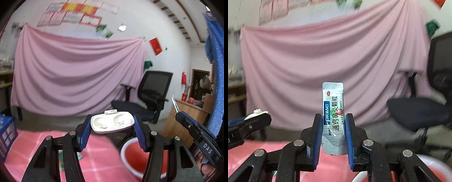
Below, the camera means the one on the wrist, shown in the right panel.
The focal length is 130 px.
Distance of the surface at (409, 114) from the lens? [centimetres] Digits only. 58.0
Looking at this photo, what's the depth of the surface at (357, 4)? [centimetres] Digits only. 98.5
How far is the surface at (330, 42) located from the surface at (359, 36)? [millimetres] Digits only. 247
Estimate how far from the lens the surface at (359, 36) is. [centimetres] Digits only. 99.8
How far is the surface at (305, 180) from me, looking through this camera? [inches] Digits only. 9.7
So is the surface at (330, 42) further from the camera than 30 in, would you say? yes
